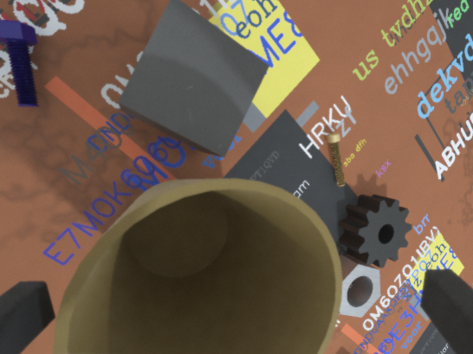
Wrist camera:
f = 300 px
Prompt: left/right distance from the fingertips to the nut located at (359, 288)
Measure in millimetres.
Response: Right by 81 mm

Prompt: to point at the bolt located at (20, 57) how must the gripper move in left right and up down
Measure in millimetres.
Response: Left by 97 mm; up by 71 mm

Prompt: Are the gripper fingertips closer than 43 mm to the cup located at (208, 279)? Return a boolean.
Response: False

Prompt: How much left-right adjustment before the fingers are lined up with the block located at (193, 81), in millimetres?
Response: Left by 22 mm

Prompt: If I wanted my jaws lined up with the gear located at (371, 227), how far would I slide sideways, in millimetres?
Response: Right by 82 mm

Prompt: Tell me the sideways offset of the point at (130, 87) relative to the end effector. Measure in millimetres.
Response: Left by 44 mm

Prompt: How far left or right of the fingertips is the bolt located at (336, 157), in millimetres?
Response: Right by 57 mm

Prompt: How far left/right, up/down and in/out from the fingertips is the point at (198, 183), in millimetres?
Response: Left by 10 mm; up by 31 mm; forward by 6 mm

